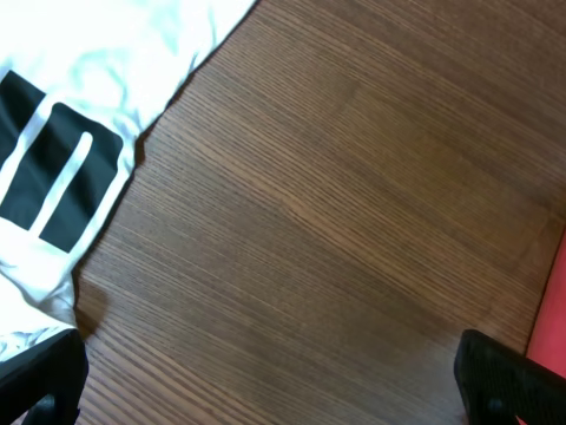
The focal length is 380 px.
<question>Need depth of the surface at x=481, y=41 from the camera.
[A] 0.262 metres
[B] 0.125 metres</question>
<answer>[A] 0.262 metres</answer>
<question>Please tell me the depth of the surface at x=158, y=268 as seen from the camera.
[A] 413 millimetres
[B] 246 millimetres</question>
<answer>[B] 246 millimetres</answer>
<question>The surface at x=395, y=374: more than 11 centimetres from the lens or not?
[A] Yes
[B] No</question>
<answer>[A] Yes</answer>
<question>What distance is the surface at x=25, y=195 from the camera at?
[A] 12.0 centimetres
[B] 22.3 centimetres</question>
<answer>[B] 22.3 centimetres</answer>
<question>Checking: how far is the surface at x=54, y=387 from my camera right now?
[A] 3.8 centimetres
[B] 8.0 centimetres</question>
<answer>[B] 8.0 centimetres</answer>
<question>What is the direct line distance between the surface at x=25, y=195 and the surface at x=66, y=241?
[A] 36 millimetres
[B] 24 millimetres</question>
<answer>[A] 36 millimetres</answer>
